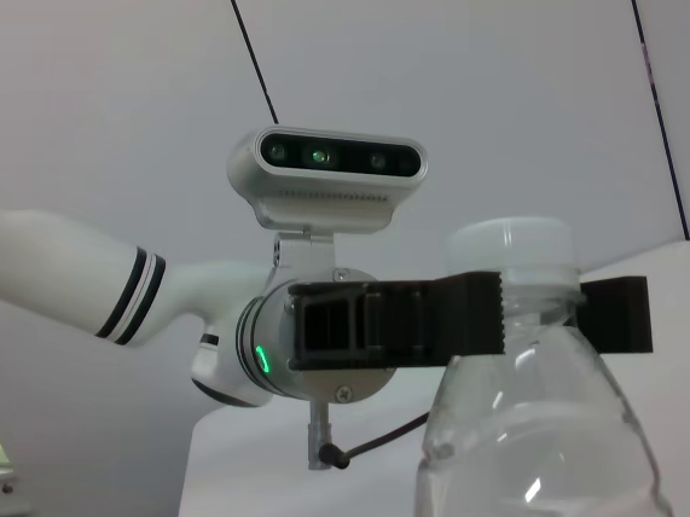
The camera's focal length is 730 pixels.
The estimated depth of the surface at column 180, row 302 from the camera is 40.4 centimeters.
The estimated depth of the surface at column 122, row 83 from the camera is 74.4 centimeters.
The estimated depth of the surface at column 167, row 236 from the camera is 78.6 centimeters.
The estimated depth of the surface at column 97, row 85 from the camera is 74.1 centimeters.
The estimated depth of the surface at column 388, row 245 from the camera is 82.4 centimeters.
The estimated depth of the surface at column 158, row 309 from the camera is 40.1 centimeters.
